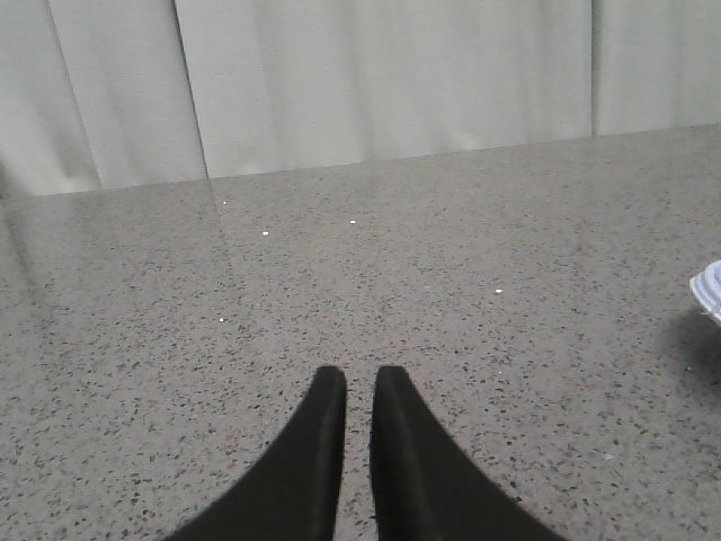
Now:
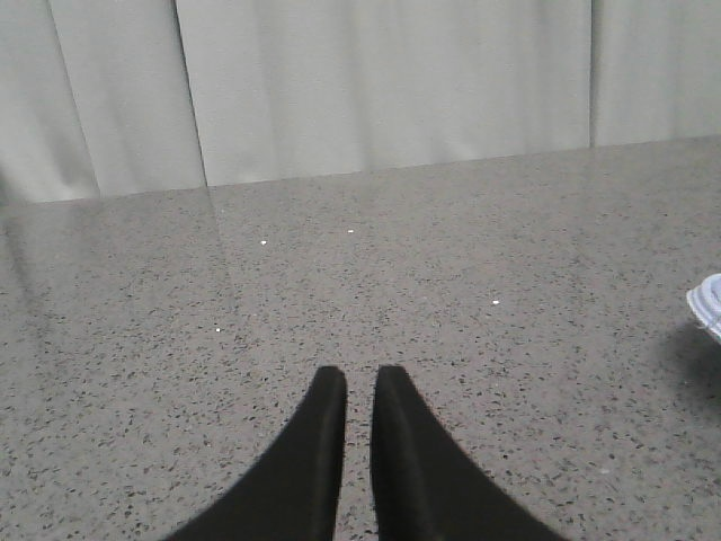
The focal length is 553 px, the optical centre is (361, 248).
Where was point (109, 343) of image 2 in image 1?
[113, 333]
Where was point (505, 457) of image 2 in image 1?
[509, 443]
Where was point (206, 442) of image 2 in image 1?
[211, 430]
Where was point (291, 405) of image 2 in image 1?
[295, 393]
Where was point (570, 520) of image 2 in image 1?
[574, 505]
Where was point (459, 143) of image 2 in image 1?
[460, 133]
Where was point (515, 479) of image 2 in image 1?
[519, 465]
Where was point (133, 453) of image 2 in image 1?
[139, 442]
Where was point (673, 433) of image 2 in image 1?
[676, 419]
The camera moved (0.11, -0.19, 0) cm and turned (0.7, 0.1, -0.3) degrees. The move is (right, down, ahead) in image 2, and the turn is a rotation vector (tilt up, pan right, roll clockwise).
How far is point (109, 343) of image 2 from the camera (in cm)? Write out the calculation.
Match in image 1: (113, 333)
Lens distortion: small
With the camera's turn undone = (113, 333) rotated by (-0.7, -0.1, 0.3) degrees = (111, 339)
Shift in y = 339 − 343 = -4 px, too small to triangulate
Estimated depth ≈ 33.1 cm
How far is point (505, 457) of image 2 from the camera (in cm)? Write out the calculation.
Match in image 1: (509, 443)
Lens distortion: small
With the camera's turn undone = (509, 443) rotated by (-0.7, -0.1, 0.3) degrees = (508, 451)
Shift in y = 451 − 457 = -6 px, too small to triangulate
Estimated depth ≈ 21.9 cm
